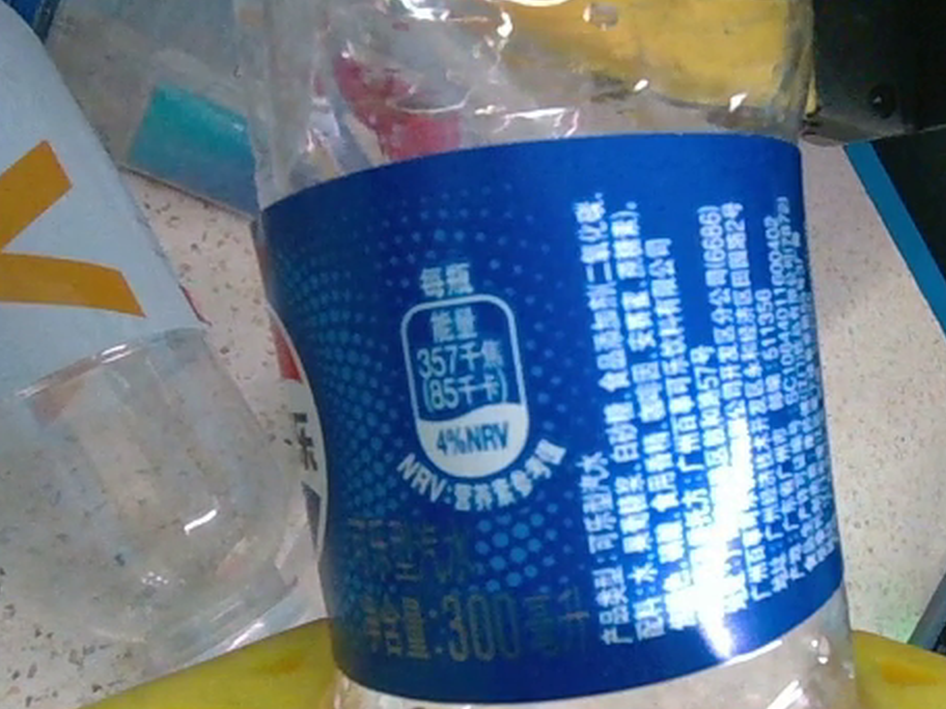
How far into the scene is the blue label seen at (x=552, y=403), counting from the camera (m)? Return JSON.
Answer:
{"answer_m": 0.059}
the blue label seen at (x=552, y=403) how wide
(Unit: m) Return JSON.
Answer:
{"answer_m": 0.042}
